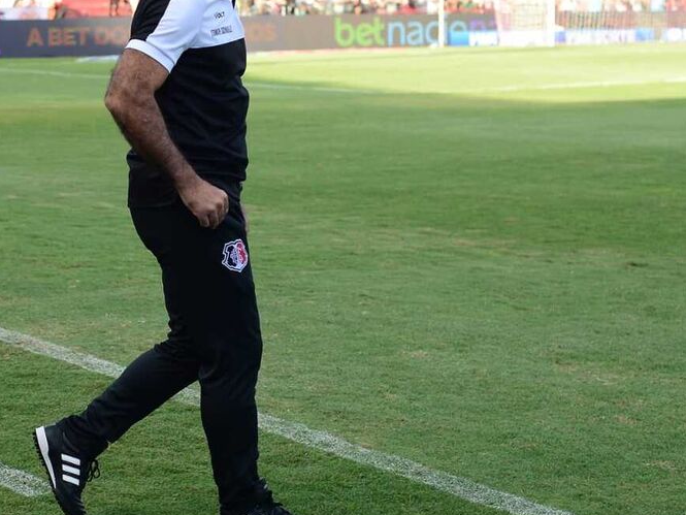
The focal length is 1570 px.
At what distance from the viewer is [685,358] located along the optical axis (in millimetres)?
6647

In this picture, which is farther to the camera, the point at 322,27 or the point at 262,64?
the point at 322,27

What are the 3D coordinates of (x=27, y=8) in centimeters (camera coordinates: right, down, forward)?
(-819, -645, 4030)

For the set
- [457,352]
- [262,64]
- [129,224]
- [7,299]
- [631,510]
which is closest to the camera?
[631,510]

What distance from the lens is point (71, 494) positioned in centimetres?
456

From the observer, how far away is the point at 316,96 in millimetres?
23301

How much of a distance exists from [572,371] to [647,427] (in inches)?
33.9

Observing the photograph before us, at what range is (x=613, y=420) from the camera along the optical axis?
5.68m

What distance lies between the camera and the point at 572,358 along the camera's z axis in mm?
6653

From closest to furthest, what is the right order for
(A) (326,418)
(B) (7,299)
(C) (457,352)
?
1. (A) (326,418)
2. (C) (457,352)
3. (B) (7,299)

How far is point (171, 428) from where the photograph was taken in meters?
5.63

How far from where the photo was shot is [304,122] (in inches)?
749

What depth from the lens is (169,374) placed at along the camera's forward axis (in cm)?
454

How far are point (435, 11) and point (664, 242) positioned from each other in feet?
110

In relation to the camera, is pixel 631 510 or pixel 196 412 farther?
pixel 196 412

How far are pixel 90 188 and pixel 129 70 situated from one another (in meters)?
8.87

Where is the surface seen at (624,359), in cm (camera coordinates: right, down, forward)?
(118, 43, 664)

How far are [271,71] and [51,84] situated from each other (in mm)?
5059

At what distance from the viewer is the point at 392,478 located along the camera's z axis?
5001mm

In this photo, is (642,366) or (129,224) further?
(129,224)

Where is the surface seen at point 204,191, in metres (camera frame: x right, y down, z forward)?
(-0.36, -0.17, 4.13)

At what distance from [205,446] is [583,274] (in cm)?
380

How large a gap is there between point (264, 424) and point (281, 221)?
17.5 ft
